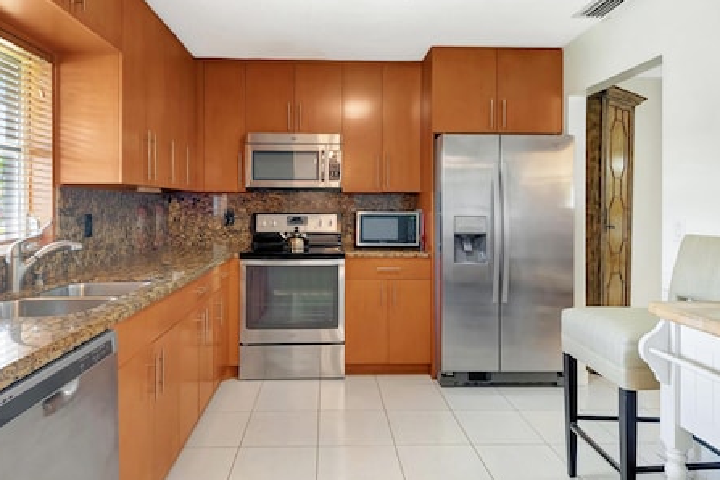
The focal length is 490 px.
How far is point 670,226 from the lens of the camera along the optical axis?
2.38m

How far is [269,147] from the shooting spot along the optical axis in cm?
358

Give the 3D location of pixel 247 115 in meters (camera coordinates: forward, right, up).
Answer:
(3.61, -0.86, 0.95)

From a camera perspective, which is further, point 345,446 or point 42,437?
point 345,446

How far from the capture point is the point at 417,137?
374cm

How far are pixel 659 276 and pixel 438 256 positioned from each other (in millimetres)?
2117

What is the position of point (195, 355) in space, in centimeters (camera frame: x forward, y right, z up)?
(253, -86, -59)

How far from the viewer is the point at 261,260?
338cm

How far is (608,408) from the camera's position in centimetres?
306

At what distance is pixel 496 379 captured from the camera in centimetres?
343

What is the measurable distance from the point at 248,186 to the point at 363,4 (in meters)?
1.61

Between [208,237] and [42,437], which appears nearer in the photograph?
[42,437]

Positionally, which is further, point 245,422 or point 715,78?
point 245,422

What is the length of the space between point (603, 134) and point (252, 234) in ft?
9.43

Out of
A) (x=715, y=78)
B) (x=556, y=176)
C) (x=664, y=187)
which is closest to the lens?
(x=715, y=78)

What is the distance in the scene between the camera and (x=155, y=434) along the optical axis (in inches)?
77.1

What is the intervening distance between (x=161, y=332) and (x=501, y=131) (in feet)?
8.55

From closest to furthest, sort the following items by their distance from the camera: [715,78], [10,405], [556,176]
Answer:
1. [10,405]
2. [715,78]
3. [556,176]

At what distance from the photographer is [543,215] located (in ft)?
11.0

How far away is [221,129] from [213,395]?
6.22 feet

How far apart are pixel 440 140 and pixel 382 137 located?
0.56m

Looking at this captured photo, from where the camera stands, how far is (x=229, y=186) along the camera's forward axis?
3664mm

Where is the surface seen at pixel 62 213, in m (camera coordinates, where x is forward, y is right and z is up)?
(2.33, -1.47, 0.13)
